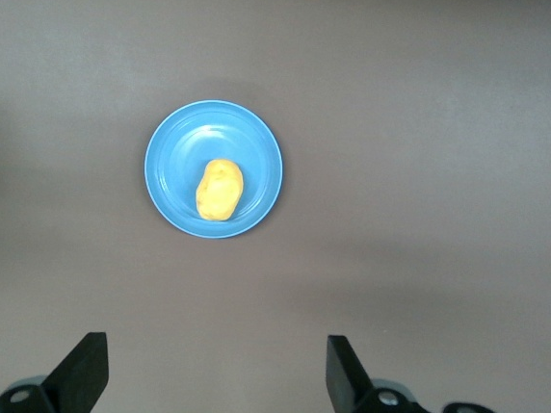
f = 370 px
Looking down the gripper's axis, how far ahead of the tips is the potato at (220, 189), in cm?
approximately 35.5 cm

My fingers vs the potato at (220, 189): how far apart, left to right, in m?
0.020 m left

